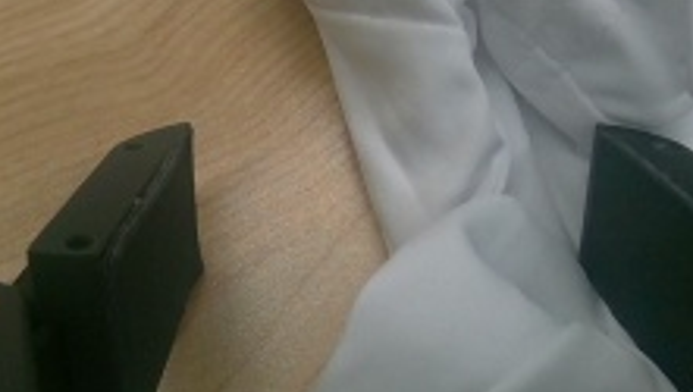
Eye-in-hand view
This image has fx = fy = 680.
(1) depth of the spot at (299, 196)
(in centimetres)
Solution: Looks like 11.1 centimetres.
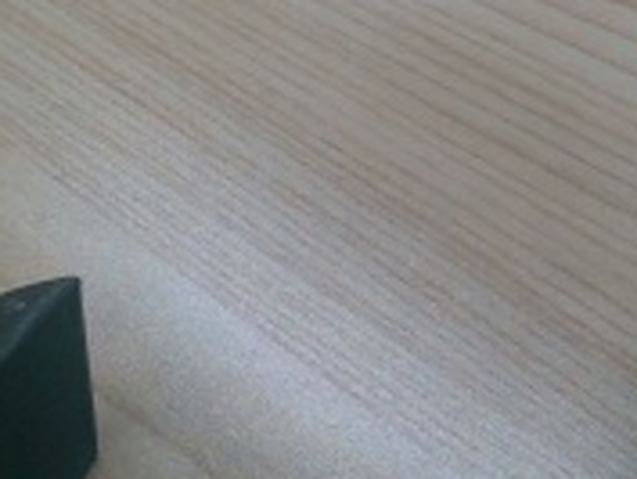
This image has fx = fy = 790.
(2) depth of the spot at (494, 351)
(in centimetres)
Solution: Looks like 10.5 centimetres.
